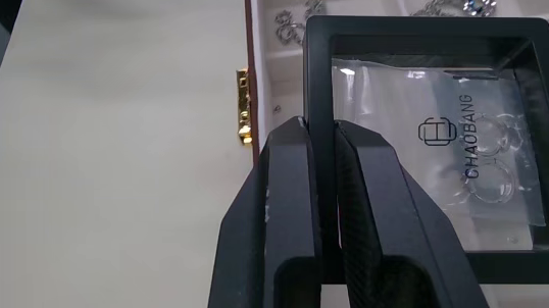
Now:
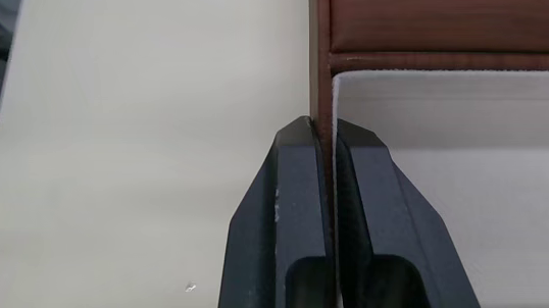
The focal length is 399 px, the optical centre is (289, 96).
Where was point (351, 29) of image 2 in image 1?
moved
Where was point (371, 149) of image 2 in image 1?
on the gripper
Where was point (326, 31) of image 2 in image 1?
moved
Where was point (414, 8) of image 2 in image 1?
out of view
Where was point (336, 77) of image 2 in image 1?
moved
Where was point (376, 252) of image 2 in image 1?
on the gripper
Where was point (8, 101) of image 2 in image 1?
out of view
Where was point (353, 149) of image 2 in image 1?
on the gripper
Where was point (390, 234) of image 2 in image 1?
on the gripper
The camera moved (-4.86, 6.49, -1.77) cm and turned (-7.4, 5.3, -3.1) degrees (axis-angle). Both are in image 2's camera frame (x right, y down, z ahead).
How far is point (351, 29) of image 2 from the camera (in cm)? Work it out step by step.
Same point in image 1: it moved, so can't triangulate
Depth ≈ 8.5 cm
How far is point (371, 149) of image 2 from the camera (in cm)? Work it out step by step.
Same point in image 1: it moves with the camera, so can't triangulate
Depth ≈ 7.5 cm
